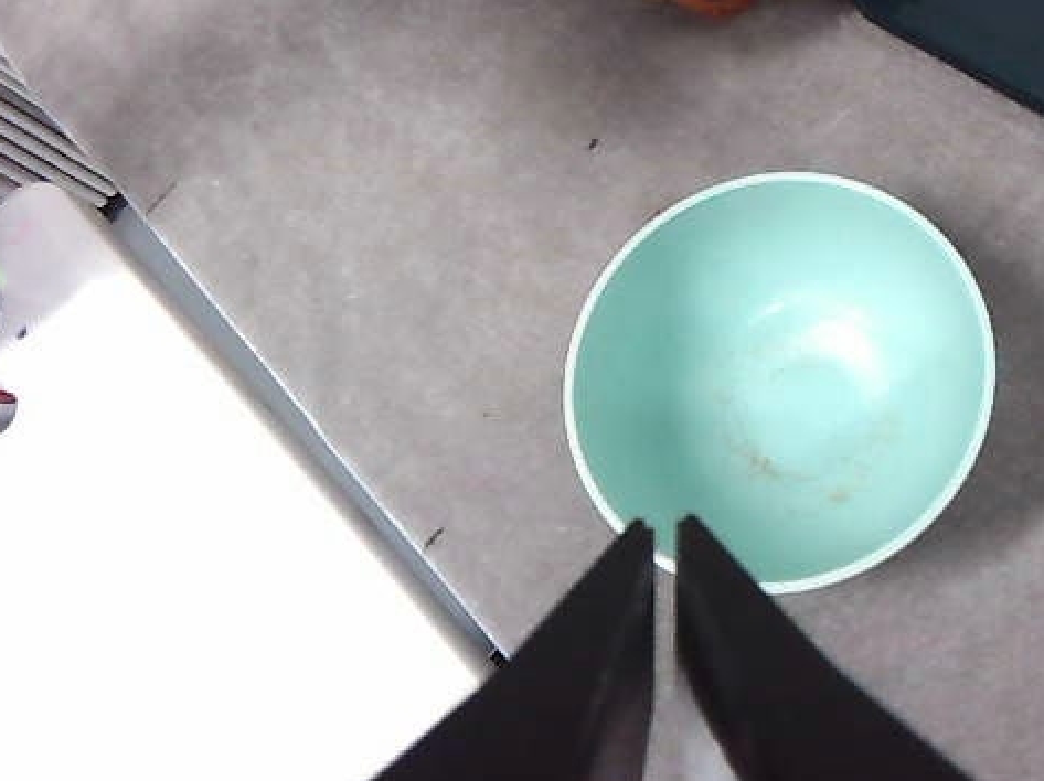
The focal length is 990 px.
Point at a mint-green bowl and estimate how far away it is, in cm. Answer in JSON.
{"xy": [782, 365], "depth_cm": 32.8}
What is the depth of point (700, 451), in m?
0.321
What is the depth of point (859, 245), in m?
0.304
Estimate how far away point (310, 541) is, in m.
0.367
